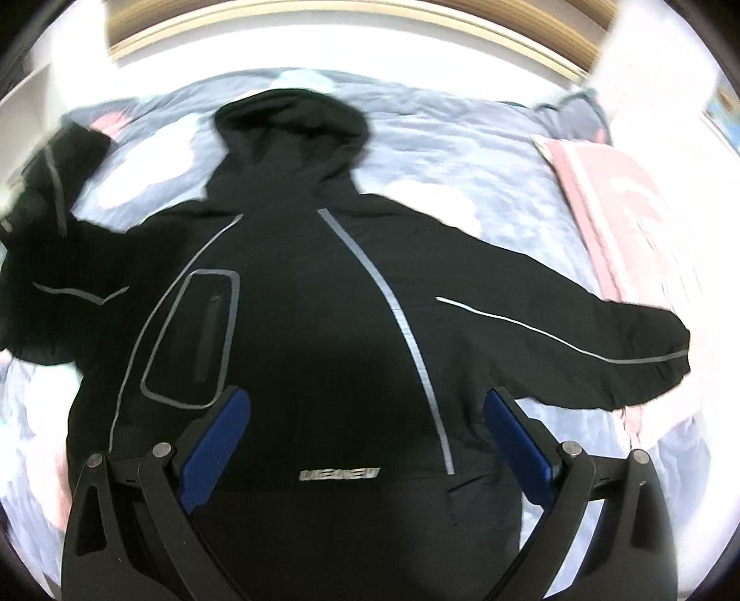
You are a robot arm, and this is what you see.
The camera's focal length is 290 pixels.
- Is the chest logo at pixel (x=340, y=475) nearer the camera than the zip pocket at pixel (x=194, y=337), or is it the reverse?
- The chest logo.
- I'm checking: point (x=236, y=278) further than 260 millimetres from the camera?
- Yes.
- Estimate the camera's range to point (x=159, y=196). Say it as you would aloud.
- Three hundred eighty-four millimetres.
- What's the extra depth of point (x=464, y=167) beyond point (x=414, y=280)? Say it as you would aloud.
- One hundred forty-two millimetres.
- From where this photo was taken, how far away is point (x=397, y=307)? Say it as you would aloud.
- Three hundred forty-one millimetres.
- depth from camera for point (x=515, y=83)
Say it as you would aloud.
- Five hundred sixty-one millimetres.
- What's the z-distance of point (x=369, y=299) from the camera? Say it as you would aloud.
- Three hundred forty-one millimetres.
